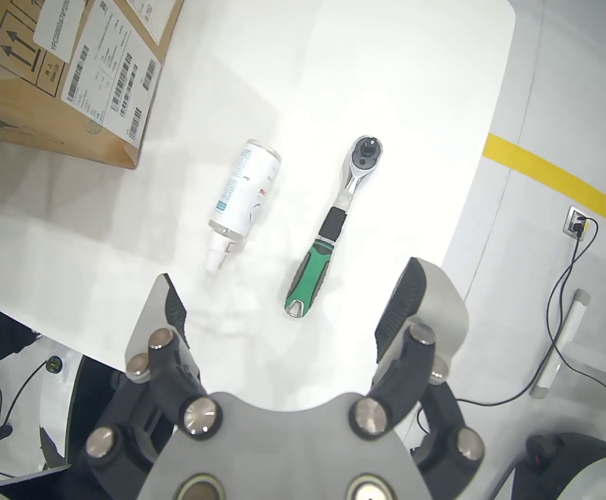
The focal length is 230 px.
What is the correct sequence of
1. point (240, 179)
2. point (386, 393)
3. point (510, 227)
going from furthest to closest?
point (510, 227), point (240, 179), point (386, 393)

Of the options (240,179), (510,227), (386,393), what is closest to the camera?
(386,393)

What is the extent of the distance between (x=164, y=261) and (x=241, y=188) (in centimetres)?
12.6

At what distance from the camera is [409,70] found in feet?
0.796

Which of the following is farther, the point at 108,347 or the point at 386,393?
the point at 108,347

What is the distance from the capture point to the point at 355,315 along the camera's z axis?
25.3cm

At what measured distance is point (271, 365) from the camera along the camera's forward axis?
0.256 m

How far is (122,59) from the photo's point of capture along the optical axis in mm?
191

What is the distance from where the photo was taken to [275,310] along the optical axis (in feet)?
0.833

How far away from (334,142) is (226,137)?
12.1 cm

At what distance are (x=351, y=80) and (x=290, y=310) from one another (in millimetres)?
262

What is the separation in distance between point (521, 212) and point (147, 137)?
1.283 metres

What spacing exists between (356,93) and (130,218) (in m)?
0.293

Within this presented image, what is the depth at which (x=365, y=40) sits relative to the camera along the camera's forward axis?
242mm

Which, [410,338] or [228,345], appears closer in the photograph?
[410,338]

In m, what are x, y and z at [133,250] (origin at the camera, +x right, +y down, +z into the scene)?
(-0.189, 0.002, 0.259)

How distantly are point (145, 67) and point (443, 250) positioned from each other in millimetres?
378

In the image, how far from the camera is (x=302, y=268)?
0.234 m

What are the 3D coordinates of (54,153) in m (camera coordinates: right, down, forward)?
(-0.297, -0.118, 0.256)

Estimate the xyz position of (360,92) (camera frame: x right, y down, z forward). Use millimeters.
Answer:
(71, -175, 245)

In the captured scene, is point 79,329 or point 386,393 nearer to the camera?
point 386,393

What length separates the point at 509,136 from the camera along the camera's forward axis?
0.863 meters

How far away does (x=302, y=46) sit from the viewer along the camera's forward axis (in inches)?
9.59
